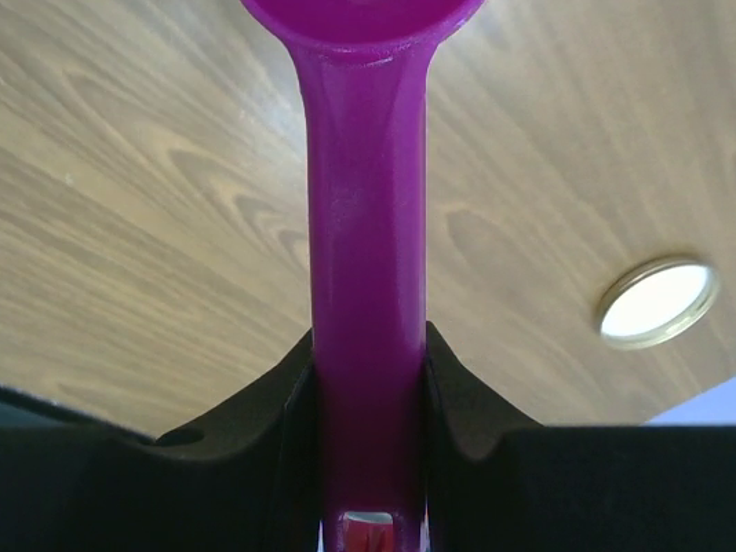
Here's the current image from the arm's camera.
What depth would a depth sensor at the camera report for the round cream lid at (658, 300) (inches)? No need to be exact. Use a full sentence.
The round cream lid at (658, 300) lies at roughly 15in from the camera.

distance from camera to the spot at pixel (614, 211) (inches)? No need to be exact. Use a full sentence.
The distance from the camera to the spot at pixel (614, 211) comes out to 12in.

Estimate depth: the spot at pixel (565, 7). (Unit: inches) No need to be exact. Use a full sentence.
The spot at pixel (565, 7) lies at roughly 9in from the camera.

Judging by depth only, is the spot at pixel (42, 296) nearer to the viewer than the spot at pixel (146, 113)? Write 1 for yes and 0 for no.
0

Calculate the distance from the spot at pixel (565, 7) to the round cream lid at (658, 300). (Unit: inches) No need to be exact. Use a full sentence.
From the spot at pixel (565, 7) to the round cream lid at (658, 300) it is 9in.

